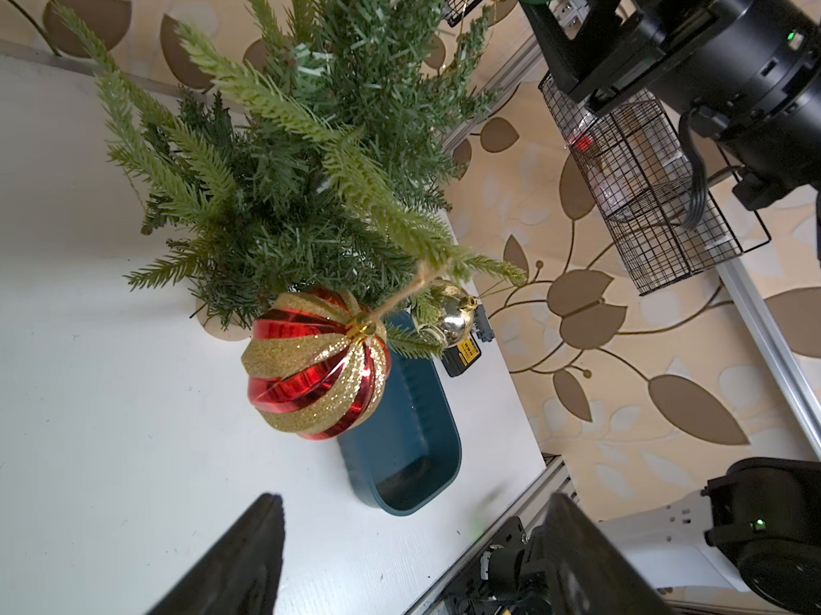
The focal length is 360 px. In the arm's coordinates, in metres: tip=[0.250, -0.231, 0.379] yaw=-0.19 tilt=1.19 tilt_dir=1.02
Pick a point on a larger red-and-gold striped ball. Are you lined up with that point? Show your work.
Larger red-and-gold striped ball: at (316, 357)
Spot straight below the gripper: (148, 552)
Offset right in the picture ≈ -0.007 m (measured parallel to the ground, though from here the point appears right of the landing spot)
Offset up in the picture ≈ 0.062 m
Picture right, in the arm's axes = (cos(yaw), sin(yaw)) = (cos(-0.19), sin(-0.19)) = (0.982, -0.189)
Picture up, in the arm's axes = (-sin(yaw), cos(yaw)) = (0.189, 0.982)
Move = offset right * picture right + offset up * picture up = -0.007 * (0.982, -0.189) + 0.062 * (0.189, 0.982) = (0.005, 0.062) m
Goal = tip + move = (0.250, -0.231) + (0.005, 0.062) = (0.255, -0.169) m
Distance to move = sqrt(0.005^2 + 0.062^2) = 0.062 m
Lined up (within 0.02 m)? 0.062 >= 0.02, so no
